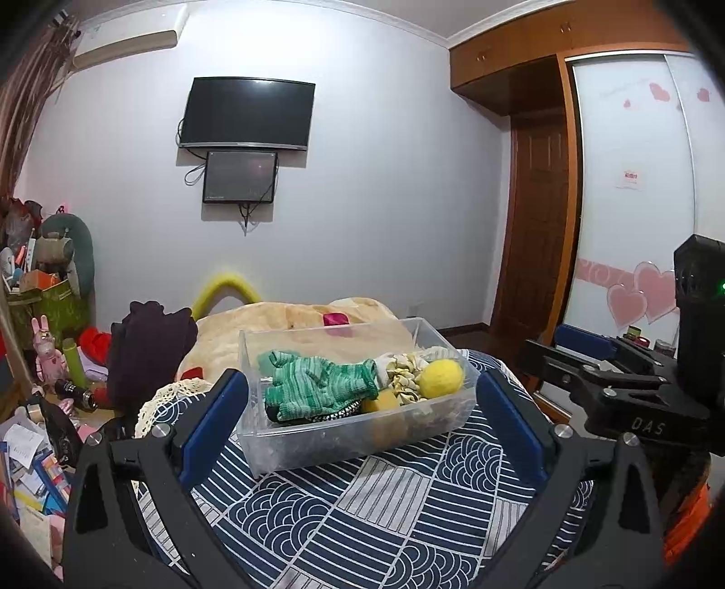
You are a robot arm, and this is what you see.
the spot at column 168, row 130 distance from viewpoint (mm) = 1063
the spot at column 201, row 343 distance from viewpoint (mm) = 676
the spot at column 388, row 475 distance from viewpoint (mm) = 236
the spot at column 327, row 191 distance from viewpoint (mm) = 1578
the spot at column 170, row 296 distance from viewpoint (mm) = 1343
